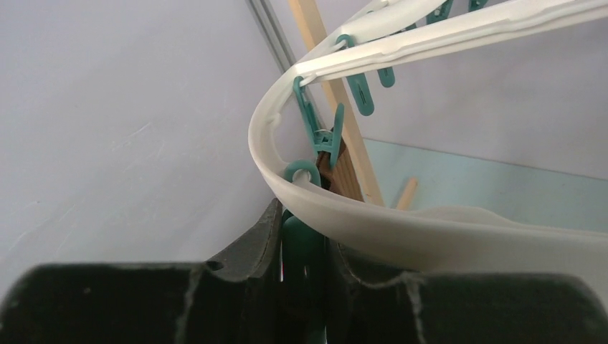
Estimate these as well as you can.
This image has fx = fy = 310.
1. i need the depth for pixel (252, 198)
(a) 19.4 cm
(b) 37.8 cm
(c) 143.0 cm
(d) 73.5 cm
(d) 73.5 cm
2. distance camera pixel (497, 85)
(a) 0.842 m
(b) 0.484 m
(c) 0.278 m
(b) 0.484 m
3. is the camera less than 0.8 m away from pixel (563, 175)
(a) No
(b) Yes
(b) Yes
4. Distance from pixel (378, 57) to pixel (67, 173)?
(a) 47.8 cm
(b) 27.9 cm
(a) 47.8 cm
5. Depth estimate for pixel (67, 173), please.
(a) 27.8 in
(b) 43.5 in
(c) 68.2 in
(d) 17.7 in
(d) 17.7 in
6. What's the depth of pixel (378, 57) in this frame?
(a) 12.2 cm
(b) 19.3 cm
(b) 19.3 cm
